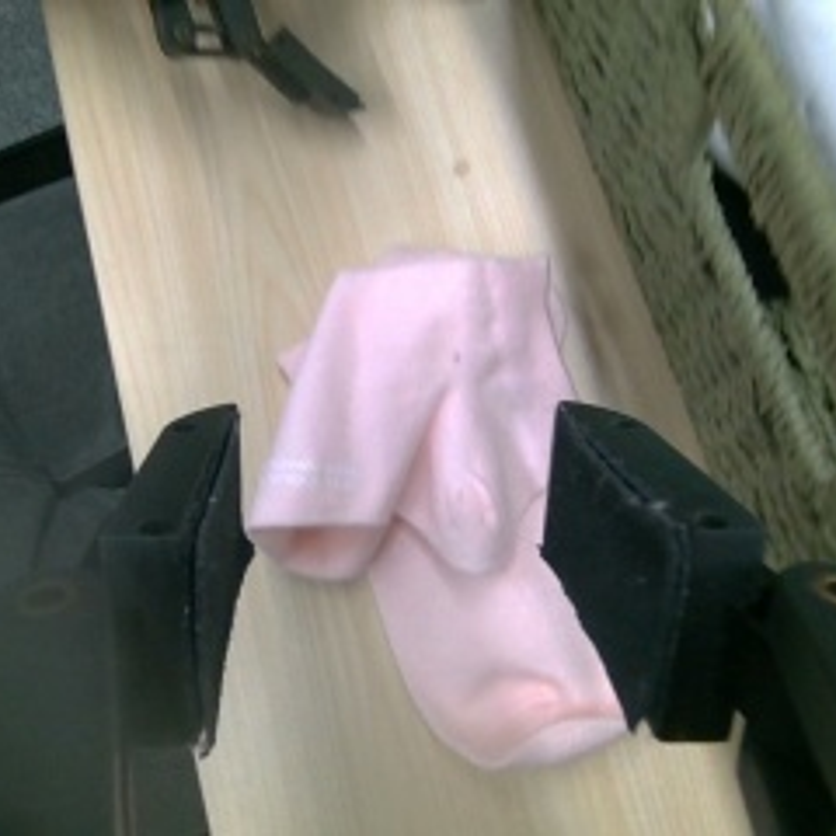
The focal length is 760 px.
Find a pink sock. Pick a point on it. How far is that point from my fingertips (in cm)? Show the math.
Where the fingertips would meet: pixel (389, 461), depth: about 11.2 cm
Pink sock: pixel (398, 499), depth: about 26.2 cm
Ahead = object depth - fingertip depth = 26.2 - 11.2 = 15.0 cm
Right of the fingertips: about 1.5 cm
Down from the fingertips: about 2.2 cm
Straight-line distance = sqrt(ahead^2 + right^2 + down^2) = sqrt(15.0^2 + 1.5^2 + 2.2^2) = 15.2 cm
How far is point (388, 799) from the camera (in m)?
0.25
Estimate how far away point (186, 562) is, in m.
0.07
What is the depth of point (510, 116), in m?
0.27
